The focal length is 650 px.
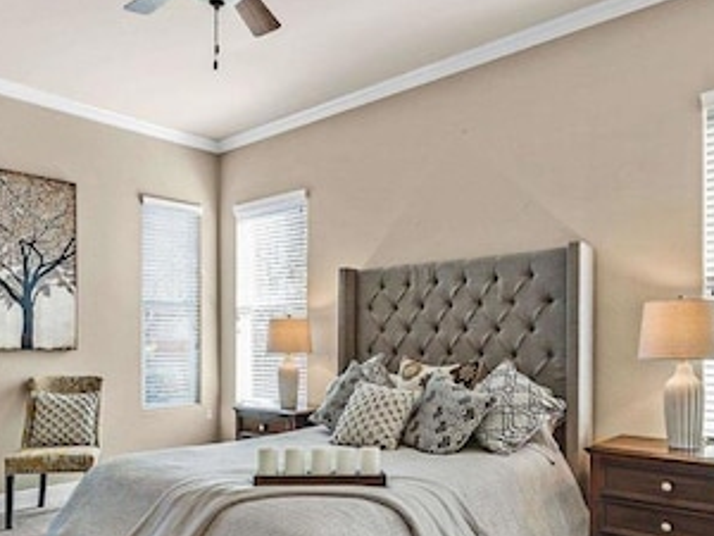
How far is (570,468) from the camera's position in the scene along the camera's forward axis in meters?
3.34

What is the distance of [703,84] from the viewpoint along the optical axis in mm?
3437

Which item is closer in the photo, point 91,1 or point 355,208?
point 91,1

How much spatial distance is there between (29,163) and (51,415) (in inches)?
71.3

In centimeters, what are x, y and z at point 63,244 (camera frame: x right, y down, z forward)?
(-218, -16, 475)

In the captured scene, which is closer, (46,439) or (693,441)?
(693,441)

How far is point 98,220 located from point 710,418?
4.30 metres

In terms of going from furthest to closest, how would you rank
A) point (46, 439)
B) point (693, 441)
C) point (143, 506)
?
point (46, 439) → point (693, 441) → point (143, 506)

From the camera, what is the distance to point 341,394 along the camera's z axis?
3947mm

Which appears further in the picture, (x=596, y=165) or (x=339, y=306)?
(x=339, y=306)

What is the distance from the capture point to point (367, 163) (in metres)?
4.85

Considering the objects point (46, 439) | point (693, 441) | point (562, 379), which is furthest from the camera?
point (46, 439)

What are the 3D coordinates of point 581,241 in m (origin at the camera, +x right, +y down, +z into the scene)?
(1.22, -0.12, 3.68)

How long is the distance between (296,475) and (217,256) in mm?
3723

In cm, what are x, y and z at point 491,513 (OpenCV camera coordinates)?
(55, 101, 259)

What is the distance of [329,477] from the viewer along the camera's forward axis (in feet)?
7.84

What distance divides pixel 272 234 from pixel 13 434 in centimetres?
251

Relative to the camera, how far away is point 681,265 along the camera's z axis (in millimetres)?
3388

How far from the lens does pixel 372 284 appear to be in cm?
457

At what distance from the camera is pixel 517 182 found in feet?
13.3

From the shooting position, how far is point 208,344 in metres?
5.67

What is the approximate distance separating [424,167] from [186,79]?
1725 mm

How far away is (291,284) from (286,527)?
11.2 feet
